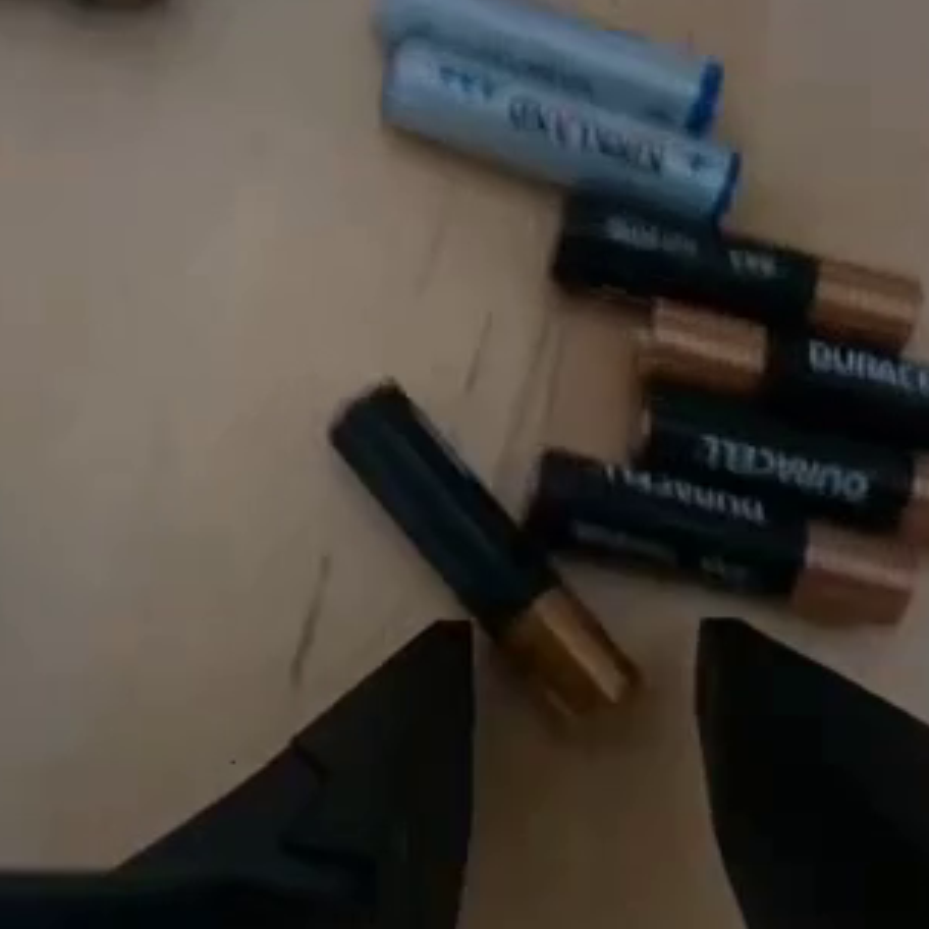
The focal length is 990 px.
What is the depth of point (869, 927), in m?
0.067
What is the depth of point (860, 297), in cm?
11.4
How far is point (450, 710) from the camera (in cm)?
8.5
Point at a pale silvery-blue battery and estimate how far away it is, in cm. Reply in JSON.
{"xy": [462, 102], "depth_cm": 11.5}
